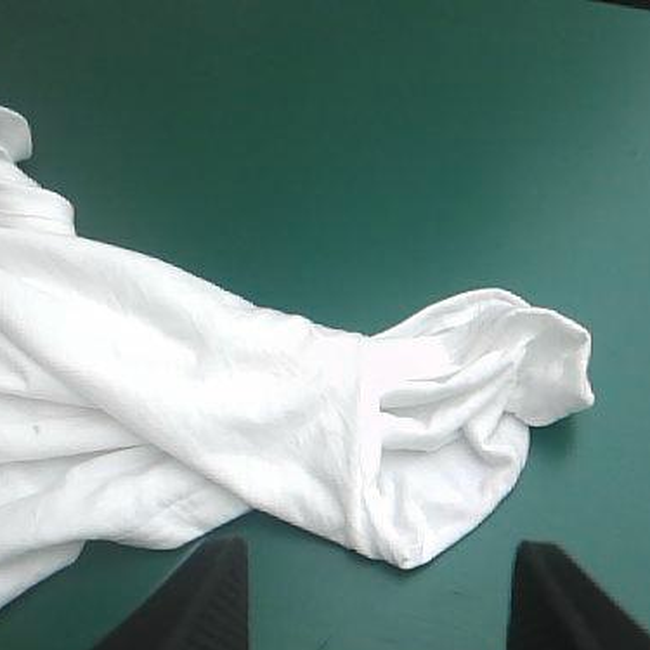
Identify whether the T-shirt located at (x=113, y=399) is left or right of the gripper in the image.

Left.

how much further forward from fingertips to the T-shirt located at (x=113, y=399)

Roughly 12.4 inches.

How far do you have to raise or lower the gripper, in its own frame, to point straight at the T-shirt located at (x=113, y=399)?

3.9 inches down.

